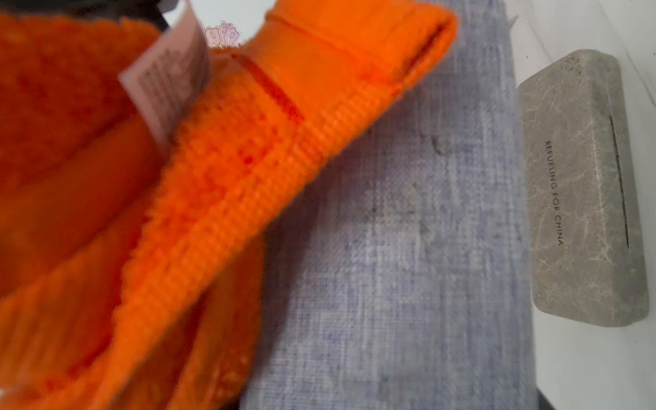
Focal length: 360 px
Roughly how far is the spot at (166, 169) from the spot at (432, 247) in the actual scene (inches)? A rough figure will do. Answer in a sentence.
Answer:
The real-world distance between the spot at (166, 169) and the spot at (432, 247) is approximately 2 in.
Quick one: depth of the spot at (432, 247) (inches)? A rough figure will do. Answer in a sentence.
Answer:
The spot at (432, 247) lies at roughly 3 in from the camera.
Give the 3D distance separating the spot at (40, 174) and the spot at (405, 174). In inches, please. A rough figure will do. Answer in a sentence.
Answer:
The distance from the spot at (40, 174) to the spot at (405, 174) is 2 in.
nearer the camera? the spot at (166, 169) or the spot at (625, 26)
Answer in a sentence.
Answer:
Checking the spot at (166, 169) against the spot at (625, 26), the one with less depth is the spot at (166, 169).
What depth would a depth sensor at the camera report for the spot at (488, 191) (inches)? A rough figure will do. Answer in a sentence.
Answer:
Looking through the camera, the spot at (488, 191) is about 3 in away.
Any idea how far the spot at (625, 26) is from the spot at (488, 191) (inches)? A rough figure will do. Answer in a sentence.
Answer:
The straight-line distance between the spot at (625, 26) and the spot at (488, 191) is 9 in.
